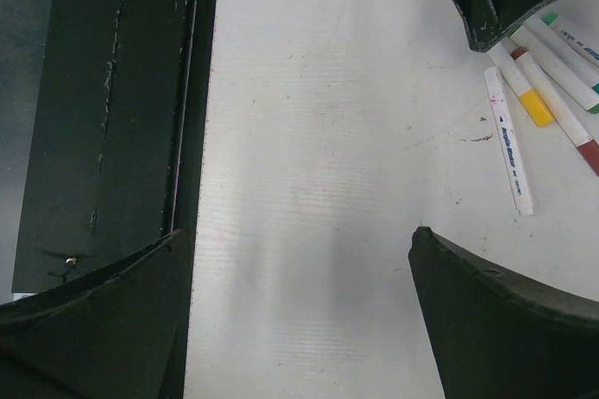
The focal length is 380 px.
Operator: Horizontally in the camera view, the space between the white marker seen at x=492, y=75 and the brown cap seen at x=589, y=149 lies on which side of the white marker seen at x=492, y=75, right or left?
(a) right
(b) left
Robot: a
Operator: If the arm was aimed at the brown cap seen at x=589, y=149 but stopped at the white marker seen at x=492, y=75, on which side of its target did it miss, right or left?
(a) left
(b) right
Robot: a
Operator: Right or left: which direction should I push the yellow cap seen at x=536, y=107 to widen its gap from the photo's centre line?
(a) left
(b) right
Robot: b
